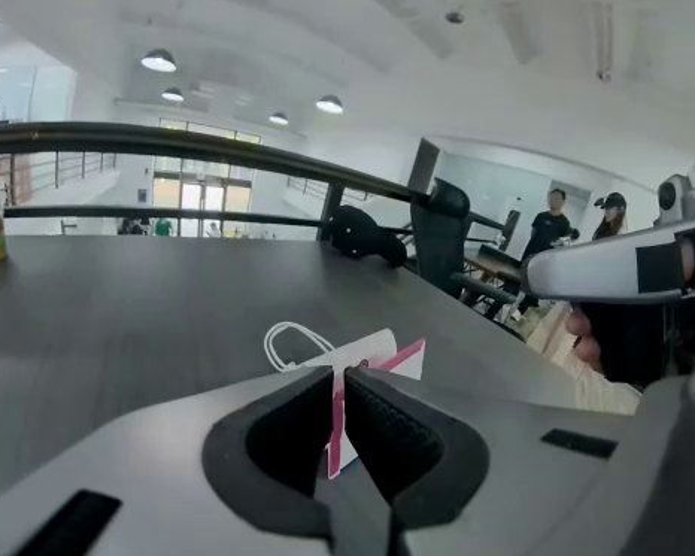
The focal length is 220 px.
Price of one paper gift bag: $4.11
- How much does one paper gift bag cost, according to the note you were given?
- One paper gift bag costs $4.11.
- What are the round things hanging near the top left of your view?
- They are ceiling lamps.
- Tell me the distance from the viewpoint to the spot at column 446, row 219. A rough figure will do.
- It's about 47 in away.
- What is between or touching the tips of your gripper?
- A white and pink paper item
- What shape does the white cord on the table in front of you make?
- A rounded loop
